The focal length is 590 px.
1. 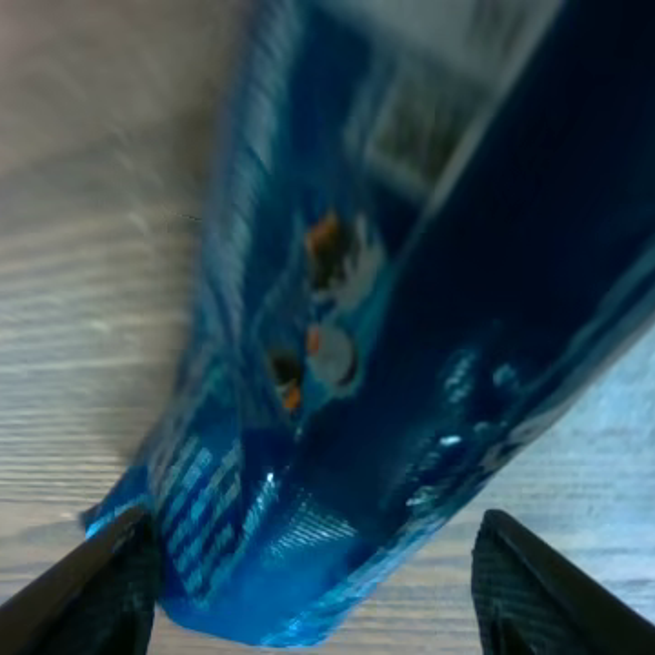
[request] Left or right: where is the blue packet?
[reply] right
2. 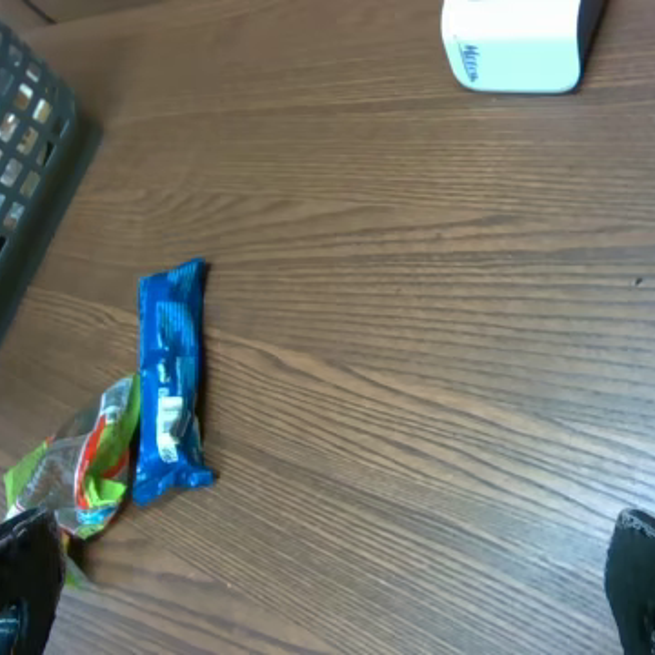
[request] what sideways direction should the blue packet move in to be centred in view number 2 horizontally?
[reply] right
